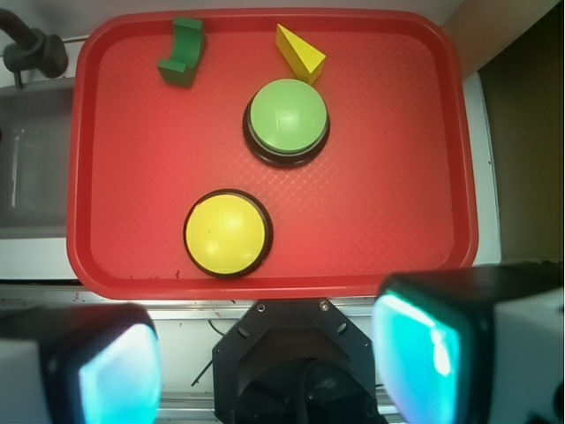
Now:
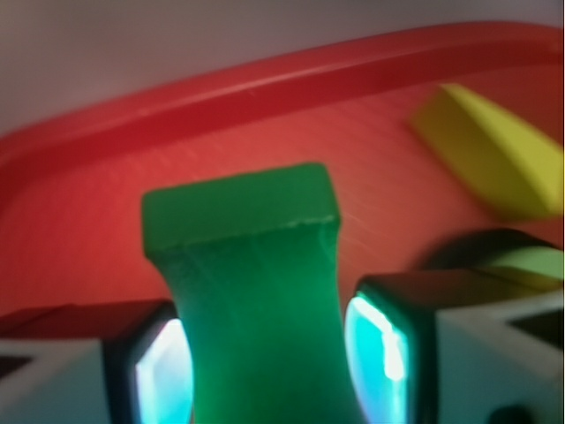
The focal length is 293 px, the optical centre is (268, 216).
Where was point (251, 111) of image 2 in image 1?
[222, 27]
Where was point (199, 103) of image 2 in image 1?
[203, 18]
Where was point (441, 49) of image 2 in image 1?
[303, 17]
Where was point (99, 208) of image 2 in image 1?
[154, 50]
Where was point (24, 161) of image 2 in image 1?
[131, 25]
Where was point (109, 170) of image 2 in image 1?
[162, 38]
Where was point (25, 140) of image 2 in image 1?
[134, 17]
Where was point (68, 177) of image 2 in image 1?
[146, 37]
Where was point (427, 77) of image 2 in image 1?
[298, 29]
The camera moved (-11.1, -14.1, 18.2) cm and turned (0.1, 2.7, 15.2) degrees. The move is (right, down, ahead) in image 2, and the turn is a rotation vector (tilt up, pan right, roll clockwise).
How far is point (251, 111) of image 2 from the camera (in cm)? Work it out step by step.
In image 1: (222, 27)
Lens distortion: too large to triangulate
Depth by eye ≈ 12.8 cm
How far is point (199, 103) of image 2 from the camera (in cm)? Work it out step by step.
In image 1: (203, 18)
Lens distortion: too large to triangulate
Depth by eye ≈ 12.2 cm
